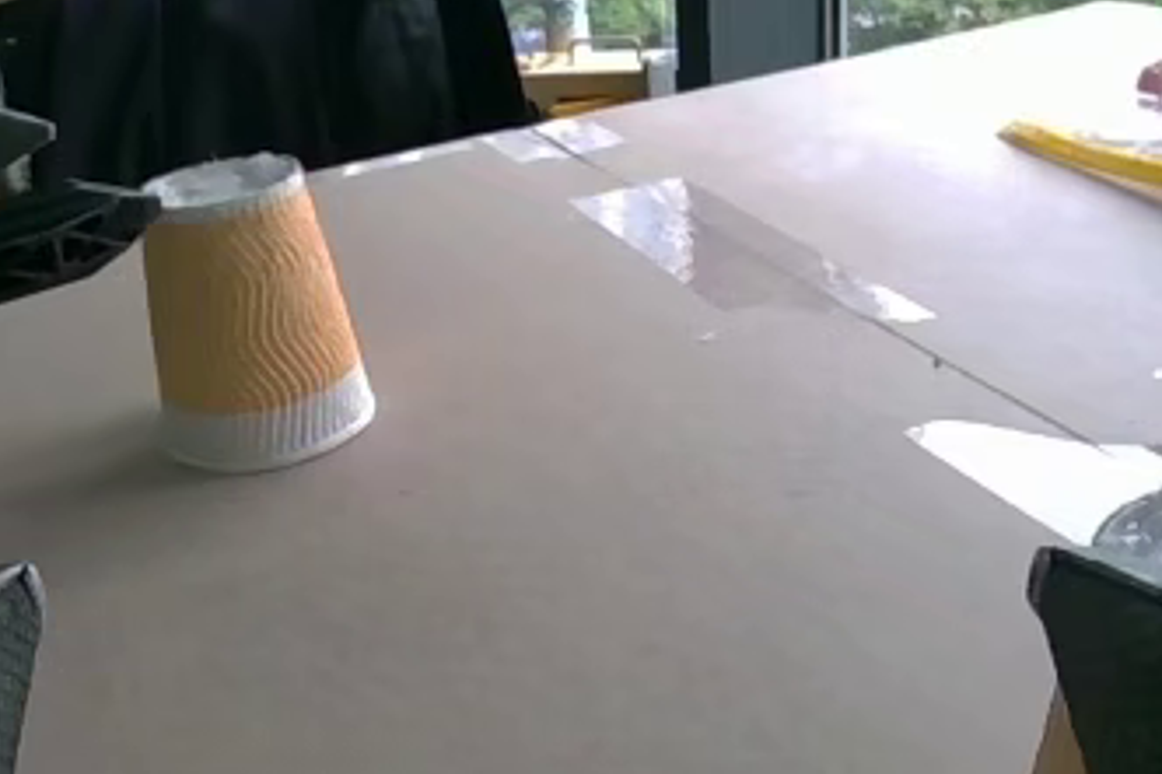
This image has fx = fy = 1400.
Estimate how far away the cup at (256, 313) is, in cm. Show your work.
Physical size: about 6.0 cm
Edges: (153, 328), (344, 301)
Size in the image = sqrt((344 - 153)^2 + (328 - 301)^2) = 193 px
Depth = focal length * physical size / size in the image = 1400 * 6.0 / 193 = 43.5 cm
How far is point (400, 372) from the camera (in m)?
0.502
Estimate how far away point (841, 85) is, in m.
0.741
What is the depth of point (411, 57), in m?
1.175
